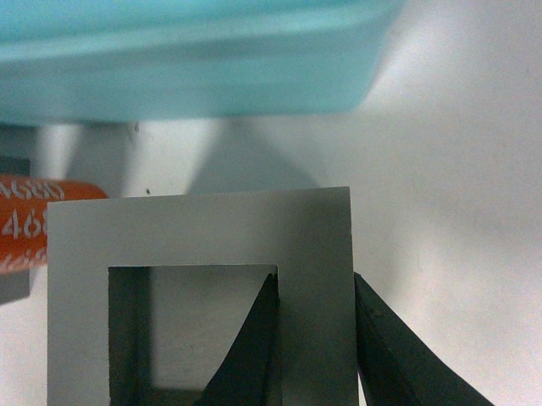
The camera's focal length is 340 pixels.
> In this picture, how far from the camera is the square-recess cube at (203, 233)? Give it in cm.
9.2 centimeters.
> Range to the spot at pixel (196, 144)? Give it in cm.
18.9 centimeters.
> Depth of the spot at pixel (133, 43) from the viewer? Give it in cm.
8.2 centimeters.
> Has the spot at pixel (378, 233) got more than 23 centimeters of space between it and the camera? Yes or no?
No.
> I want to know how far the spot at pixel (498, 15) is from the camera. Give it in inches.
6.0 inches.
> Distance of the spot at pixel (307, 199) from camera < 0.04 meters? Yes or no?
No.
